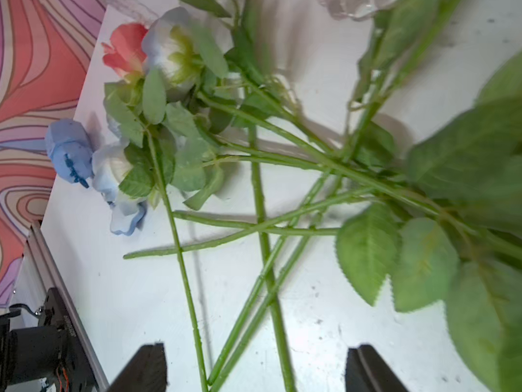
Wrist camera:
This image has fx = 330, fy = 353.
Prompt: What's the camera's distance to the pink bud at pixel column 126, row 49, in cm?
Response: about 34.0 centimetres

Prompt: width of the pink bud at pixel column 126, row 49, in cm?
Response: about 4.3 centimetres

